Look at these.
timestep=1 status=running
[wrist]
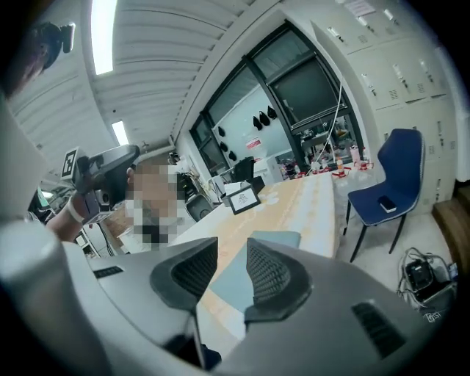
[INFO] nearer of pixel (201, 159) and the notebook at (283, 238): the notebook at (283, 238)
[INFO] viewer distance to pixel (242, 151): 2.42 meters
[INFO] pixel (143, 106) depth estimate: 1.67 meters
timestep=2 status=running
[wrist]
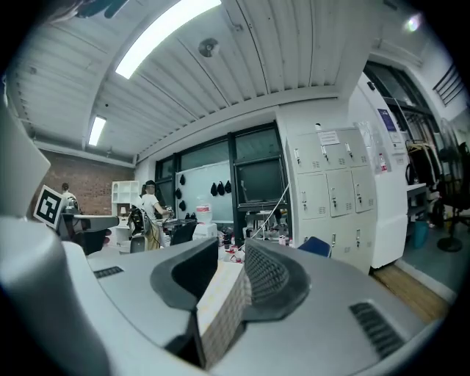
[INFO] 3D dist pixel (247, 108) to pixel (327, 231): 2.16 meters
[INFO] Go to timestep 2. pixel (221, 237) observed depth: 1.90 meters
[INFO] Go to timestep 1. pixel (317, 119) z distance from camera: 1.15 meters
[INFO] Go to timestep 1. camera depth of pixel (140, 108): 1.65 meters
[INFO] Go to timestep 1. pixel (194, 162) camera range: 3.50 meters
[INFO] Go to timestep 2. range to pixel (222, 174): 2.29 meters
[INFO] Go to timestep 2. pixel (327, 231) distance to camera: 0.84 meters
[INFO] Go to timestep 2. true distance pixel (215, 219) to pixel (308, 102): 2.83 meters
